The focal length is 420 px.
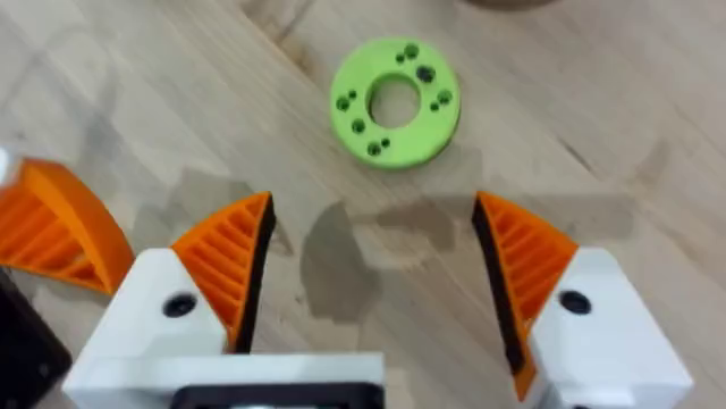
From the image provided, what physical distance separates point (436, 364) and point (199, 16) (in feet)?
1.029

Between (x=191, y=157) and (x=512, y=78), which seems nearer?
(x=512, y=78)

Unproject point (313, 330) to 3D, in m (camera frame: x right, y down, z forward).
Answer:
(-0.040, 0.096, 0.302)

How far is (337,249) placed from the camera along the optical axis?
302 mm

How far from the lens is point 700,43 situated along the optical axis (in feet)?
0.895

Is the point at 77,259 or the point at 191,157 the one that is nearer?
the point at 77,259

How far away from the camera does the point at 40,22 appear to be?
13.36 inches

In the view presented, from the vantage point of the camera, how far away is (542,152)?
0.284 meters

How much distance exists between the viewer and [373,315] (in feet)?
0.974

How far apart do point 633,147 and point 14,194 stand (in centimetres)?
33.3

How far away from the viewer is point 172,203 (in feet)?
1.051

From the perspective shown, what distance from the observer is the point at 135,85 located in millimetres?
327

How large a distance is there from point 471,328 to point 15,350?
13.94 inches

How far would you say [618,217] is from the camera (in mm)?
277

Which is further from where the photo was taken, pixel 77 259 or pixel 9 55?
pixel 9 55

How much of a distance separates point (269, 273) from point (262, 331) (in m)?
0.043

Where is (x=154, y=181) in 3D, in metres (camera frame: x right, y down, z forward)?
(-0.166, -0.013, 0.323)
